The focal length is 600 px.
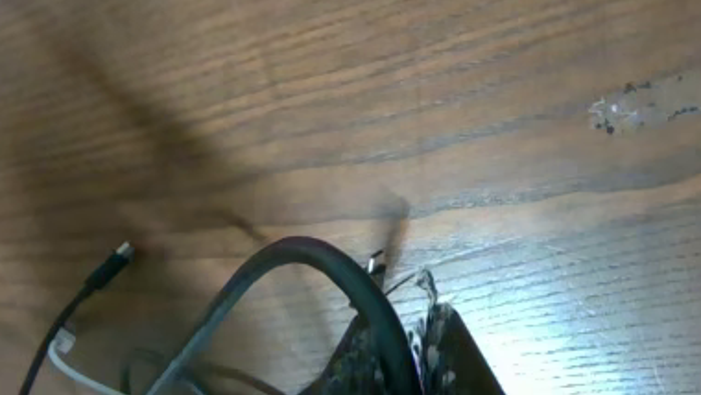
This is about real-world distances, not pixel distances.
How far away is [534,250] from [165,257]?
0.587 ft

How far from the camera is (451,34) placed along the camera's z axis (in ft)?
0.769

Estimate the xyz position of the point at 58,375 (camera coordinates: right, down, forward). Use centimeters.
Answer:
(-16.0, 9.7, 35.0)

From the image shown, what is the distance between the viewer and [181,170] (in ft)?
0.964

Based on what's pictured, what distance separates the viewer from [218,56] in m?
0.275

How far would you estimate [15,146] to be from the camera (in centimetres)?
32.9

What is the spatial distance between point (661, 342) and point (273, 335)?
17.0 cm

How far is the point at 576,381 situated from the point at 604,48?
5.28 inches

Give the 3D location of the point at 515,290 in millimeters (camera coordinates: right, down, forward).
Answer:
(68, 38, 246)

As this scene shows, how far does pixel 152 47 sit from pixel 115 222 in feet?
0.300

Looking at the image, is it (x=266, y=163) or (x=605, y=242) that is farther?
(x=266, y=163)

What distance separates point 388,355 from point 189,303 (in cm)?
23.9

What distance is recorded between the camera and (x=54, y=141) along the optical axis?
1.045 feet

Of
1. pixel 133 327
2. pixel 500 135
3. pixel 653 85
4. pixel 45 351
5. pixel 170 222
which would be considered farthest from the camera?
pixel 45 351

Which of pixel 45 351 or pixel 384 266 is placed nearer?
pixel 384 266

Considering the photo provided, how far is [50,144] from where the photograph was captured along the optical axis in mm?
320

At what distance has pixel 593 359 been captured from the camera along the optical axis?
0.241m

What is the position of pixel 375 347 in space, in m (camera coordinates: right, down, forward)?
(0.004, 0.021, 0.086)

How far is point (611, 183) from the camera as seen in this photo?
22.4 centimetres

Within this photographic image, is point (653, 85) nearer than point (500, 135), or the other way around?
point (653, 85)

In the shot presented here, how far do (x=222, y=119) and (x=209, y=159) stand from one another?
2.1 centimetres

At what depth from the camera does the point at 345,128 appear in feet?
0.849

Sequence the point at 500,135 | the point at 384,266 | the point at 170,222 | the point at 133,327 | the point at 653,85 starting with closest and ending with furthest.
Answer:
1. the point at 653,85
2. the point at 500,135
3. the point at 384,266
4. the point at 170,222
5. the point at 133,327
